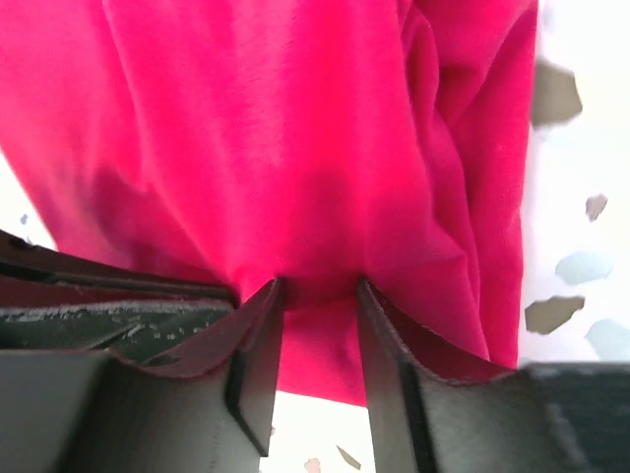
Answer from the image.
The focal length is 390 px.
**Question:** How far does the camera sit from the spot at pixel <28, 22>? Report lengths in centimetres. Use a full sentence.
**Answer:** The range from the camera to the spot at pixel <28, 22> is 16 cm.

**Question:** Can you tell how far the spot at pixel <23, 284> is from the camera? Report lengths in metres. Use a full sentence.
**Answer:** Along the camera's viewing axis, the spot at pixel <23, 284> is 0.12 m out.

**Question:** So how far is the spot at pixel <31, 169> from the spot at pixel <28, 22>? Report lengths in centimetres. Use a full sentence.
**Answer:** The actual distance between the spot at pixel <31, 169> and the spot at pixel <28, 22> is close to 7 cm.

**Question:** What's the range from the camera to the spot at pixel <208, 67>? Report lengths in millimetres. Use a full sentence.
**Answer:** The spot at pixel <208, 67> lies at roughly 133 mm from the camera.

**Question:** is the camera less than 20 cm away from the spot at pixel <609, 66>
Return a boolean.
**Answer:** True

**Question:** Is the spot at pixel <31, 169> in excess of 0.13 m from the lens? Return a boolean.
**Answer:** True

